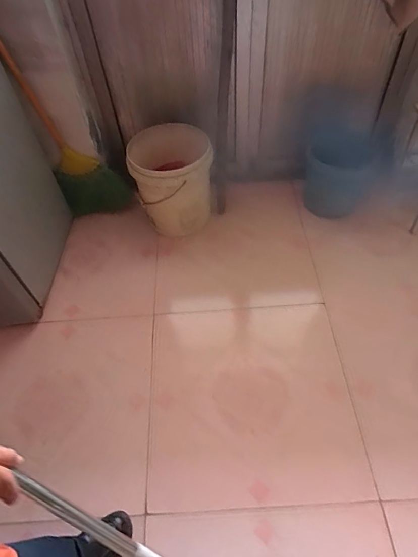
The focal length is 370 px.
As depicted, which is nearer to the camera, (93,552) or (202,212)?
(93,552)

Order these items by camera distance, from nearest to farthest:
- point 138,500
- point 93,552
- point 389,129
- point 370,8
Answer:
point 93,552 → point 138,500 → point 370,8 → point 389,129

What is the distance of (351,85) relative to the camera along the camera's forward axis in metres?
1.372

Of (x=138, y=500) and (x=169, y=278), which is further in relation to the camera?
(x=169, y=278)

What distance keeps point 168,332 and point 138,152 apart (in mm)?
718

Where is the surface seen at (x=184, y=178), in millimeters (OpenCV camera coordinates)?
(-84, -334, 1241)

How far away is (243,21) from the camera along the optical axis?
3.821 feet

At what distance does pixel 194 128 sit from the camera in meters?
1.377

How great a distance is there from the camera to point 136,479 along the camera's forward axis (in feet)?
3.323

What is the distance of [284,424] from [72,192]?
117.2cm

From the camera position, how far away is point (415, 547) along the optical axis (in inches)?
34.15

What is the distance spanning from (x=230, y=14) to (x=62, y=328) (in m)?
1.154

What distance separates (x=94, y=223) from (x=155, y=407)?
2.592ft

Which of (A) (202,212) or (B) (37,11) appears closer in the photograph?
(B) (37,11)

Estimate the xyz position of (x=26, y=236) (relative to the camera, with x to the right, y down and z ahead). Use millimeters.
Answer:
(-638, -146, 1295)

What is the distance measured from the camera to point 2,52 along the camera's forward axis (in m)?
1.096

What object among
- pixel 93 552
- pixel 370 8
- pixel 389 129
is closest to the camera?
pixel 93 552

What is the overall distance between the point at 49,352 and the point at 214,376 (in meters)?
0.552

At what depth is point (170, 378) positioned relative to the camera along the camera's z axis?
1.185 meters

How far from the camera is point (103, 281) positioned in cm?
140.6

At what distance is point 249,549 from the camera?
0.879 metres

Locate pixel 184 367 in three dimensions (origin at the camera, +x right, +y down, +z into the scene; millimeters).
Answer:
(-79, 288, 1196)

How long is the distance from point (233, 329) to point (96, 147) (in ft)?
2.859
